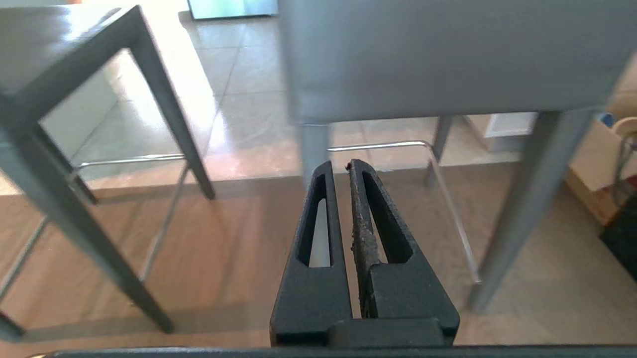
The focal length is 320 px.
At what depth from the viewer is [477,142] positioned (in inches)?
44.41

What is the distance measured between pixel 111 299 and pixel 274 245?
40.9 cm

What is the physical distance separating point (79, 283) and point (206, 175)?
0.413 meters

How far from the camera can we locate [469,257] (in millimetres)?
684

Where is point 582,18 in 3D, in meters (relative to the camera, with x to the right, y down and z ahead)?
(0.245, -0.151, 0.292)

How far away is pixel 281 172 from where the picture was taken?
42.09 inches

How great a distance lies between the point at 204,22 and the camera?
2.183 meters

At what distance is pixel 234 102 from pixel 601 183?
1.281m

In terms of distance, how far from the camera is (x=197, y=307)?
752 millimetres

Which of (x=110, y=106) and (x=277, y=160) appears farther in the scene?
(x=110, y=106)

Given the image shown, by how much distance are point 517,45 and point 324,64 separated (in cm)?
18.8

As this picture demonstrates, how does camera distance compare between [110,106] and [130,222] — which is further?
[110,106]

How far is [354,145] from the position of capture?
1080mm

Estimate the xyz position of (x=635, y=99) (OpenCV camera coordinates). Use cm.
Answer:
(90.9, -23.7, 90.4)

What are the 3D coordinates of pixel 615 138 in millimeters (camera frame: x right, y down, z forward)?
(724, -104, 768)

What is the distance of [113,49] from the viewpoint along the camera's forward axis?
53.8 cm

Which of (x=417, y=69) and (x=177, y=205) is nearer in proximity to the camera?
(x=417, y=69)

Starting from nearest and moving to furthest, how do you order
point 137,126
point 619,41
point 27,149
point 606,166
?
point 619,41, point 27,149, point 606,166, point 137,126

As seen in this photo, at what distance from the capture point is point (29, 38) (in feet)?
1.590

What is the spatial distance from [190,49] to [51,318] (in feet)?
5.163

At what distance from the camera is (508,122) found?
0.993 m

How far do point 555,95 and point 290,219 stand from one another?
0.704 meters

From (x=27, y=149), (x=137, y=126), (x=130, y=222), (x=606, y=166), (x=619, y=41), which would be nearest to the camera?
(x=619, y=41)
